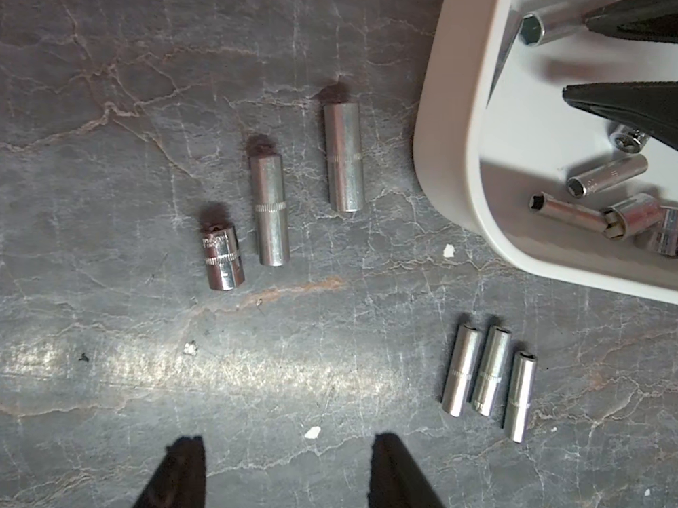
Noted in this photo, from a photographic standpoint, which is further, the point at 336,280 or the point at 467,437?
the point at 467,437

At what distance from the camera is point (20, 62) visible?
16.5 cm

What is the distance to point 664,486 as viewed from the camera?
36.3cm

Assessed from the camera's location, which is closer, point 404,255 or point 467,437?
point 404,255

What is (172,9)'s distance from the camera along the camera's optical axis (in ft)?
0.593

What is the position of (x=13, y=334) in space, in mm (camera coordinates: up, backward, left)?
(-32, -187, 141)

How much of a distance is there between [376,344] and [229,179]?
0.374 feet

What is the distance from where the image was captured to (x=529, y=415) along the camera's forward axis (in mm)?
304

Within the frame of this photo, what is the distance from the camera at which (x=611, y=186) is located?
284 mm

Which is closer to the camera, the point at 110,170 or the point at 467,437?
the point at 110,170

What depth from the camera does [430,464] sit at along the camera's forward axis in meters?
0.284

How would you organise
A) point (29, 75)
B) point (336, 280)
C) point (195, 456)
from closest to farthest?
point (195, 456), point (29, 75), point (336, 280)

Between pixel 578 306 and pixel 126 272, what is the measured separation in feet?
0.851

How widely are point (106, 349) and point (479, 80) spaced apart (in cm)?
19.0

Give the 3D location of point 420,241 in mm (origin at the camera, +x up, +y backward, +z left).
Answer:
(8, -250, -42)

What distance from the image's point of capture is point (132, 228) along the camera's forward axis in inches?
7.70

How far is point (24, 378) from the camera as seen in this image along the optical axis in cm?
19.3

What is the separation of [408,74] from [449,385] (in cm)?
16.0

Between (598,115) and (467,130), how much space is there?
0.114 m

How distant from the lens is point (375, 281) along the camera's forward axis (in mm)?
245

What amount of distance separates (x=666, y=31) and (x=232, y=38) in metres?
0.206

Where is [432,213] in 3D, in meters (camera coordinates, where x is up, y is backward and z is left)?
(0.021, -0.249, -0.048)

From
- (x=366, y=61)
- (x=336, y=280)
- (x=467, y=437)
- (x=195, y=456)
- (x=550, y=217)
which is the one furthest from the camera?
(x=467, y=437)
